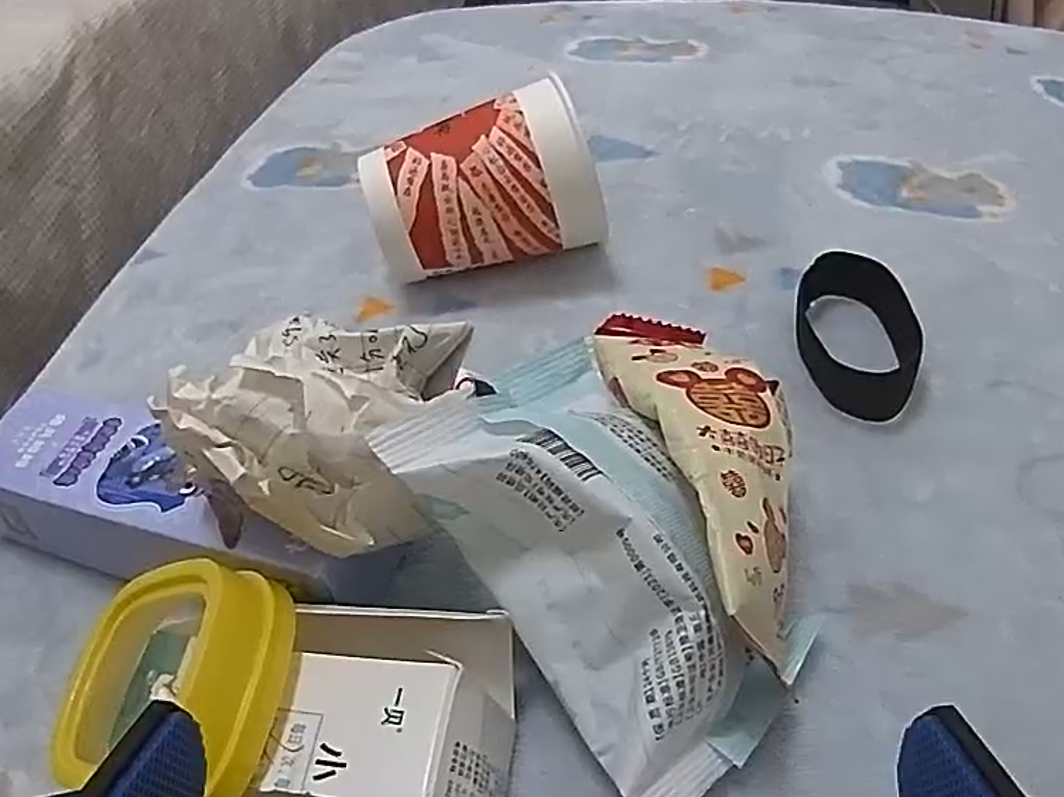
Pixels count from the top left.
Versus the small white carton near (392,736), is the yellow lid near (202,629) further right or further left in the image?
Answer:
Left.
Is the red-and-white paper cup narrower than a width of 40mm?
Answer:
No.
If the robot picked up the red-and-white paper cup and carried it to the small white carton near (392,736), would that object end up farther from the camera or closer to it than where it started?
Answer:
Closer.
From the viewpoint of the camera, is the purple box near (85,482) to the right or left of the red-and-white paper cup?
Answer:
Left.
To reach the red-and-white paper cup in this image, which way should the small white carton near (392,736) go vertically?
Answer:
Up.
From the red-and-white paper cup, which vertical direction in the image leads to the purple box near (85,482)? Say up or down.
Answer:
Down.
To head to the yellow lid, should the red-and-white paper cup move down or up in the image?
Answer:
Down.
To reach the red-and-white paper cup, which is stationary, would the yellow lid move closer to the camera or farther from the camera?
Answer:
Farther.
